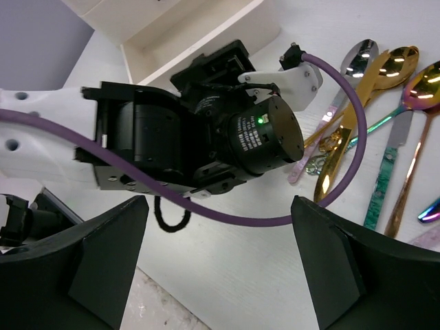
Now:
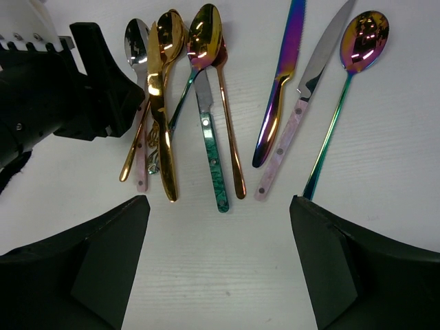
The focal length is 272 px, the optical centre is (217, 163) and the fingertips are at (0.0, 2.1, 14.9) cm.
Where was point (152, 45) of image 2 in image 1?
[374, 67]
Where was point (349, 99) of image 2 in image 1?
out of view
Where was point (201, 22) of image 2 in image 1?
out of view
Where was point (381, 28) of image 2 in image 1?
out of view
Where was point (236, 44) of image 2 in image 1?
out of view
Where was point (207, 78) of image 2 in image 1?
[410, 120]
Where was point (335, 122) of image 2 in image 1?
out of view
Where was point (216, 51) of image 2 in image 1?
[439, 101]
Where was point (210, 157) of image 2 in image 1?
[378, 188]
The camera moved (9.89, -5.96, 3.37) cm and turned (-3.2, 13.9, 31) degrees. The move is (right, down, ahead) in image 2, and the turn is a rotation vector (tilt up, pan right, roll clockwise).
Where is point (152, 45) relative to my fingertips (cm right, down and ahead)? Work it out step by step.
In image 1: (374, 67)
Lens distortion: small
Corrected for the turn = (374, 67) rotated by (3.2, -13.9, -31) degrees = (232, 11)
Shift in x = 232 - 152 = 80 px
Pixels from centre = 232 - 217 = 15 px
Depth = (focal length · move right - pixels from centre · move ahead) / shift = (272 · 9.89 - 15 · 3.37) / 80 = (2690.08 - 50.55) / 80 = 2639.53 / 80 = 33.0 cm
Right of the camera ≈ -8.0 cm
Down from the camera ≈ -14.6 cm
Offset = (right, down, depth) - fingertips = (-8.0, -14.6, 33.0) - (0.0, 2.1, 14.9) = (-8.0, -16.7, 18.1) cm
Would closing now pinch that exact spot? no
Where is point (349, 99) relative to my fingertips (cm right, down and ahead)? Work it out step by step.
In image 1: out of view, so can't triangulate
Estimated depth ≈ 27.1 cm
Right of the camera ≈ 13.3 cm
Down from the camera ≈ -6.5 cm
Offset = (right, down, depth) - fingertips = (13.3, -6.5, 27.1) - (0.0, 2.1, 14.9) = (13.3, -8.6, 12.2) cm
Would closing now pinch that exact spot? no
